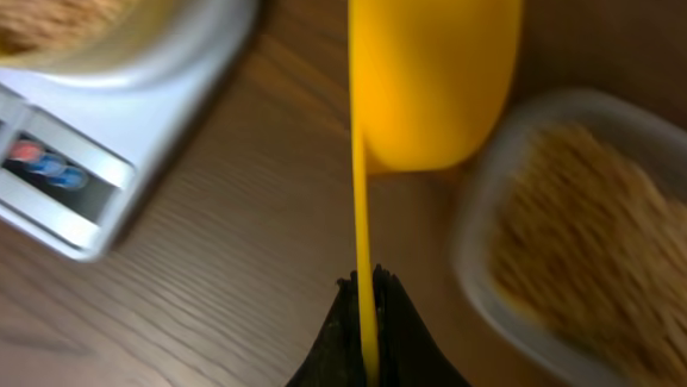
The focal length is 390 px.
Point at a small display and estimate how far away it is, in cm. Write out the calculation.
Location: (36, 162)
Edges: (10, 148), (105, 206)
Apparent size = √((105 - 10)² + (206 - 148)²) = 111 px
True size ≈ 6.2 cm
Distance = focal length × true size / apparent size = 390 × 6.2 / 111 = 21.8 cm
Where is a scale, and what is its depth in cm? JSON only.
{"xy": [83, 130], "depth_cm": 21.0}
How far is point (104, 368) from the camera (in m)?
0.216
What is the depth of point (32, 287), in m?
0.219
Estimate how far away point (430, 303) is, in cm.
23.1
